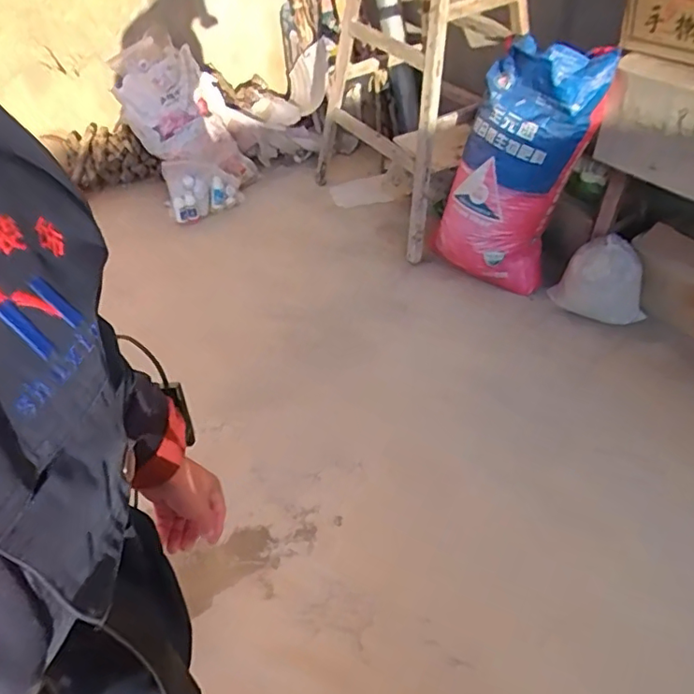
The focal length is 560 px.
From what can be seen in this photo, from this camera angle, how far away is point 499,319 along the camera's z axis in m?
1.693

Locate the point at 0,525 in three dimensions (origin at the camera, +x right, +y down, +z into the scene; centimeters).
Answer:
(-10.8, 5.6, 17.4)

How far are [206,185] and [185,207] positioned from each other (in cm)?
11.5

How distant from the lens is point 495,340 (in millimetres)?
1639

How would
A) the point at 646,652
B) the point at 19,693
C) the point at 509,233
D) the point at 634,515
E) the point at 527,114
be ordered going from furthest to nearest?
the point at 509,233, the point at 527,114, the point at 634,515, the point at 646,652, the point at 19,693

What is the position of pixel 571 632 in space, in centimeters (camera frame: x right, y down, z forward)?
(45.2, 57.7, 112.6)

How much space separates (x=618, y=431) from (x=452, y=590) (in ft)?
2.030

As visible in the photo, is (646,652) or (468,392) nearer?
(646,652)

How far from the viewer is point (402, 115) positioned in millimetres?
2420

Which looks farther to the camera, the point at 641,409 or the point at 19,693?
the point at 641,409

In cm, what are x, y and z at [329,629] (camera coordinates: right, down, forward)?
(-3.5, 57.9, 114.1)

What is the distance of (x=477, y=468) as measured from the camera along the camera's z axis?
141.5 centimetres

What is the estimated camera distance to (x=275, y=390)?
159.8cm

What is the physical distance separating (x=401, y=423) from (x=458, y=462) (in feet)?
0.591

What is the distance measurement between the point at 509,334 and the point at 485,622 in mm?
810

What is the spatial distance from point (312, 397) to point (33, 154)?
4.439ft

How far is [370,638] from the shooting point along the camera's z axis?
113.0 cm

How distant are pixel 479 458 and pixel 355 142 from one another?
1.517m

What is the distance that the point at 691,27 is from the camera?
1.302 meters

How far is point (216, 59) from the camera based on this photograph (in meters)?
2.519

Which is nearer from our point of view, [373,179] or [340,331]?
[340,331]

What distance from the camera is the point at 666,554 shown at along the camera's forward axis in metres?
1.220

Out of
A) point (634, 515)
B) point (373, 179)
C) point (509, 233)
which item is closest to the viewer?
point (634, 515)
